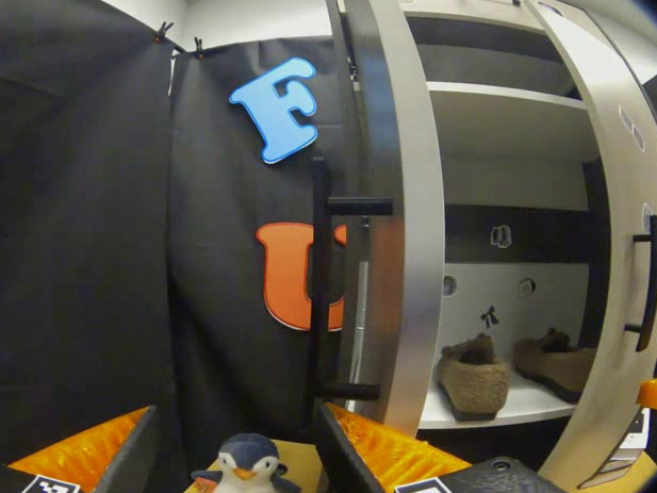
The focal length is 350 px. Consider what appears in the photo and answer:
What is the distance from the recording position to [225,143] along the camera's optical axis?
0.85 metres

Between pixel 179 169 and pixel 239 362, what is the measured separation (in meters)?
0.62

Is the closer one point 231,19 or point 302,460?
point 302,460

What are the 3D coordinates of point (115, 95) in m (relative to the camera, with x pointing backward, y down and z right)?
(-0.623, -0.428, -0.480)

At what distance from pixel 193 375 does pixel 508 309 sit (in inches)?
32.21

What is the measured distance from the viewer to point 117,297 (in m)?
0.65

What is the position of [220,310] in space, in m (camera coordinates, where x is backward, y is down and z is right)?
(-0.848, 0.192, -0.279)

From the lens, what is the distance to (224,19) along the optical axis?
947 mm

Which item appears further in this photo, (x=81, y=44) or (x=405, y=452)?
(x=81, y=44)

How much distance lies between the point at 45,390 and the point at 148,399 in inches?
12.16

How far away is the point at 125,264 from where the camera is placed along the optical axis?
2.223 feet

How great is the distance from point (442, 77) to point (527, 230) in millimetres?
362

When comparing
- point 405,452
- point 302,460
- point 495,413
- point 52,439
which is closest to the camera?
point 405,452

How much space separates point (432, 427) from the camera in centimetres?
34.7

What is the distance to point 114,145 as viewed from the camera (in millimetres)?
639

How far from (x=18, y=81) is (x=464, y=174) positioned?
90.6 cm

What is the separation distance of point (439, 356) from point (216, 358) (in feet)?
1.96

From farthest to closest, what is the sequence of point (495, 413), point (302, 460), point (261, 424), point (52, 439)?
point (261, 424)
point (302, 460)
point (52, 439)
point (495, 413)

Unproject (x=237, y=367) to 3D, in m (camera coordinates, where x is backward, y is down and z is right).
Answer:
(-0.854, 0.379, -0.237)

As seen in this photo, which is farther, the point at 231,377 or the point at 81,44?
the point at 231,377

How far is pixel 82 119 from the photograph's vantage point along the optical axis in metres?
0.55

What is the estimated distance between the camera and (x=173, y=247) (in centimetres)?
83.0

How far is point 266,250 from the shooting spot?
84.6cm
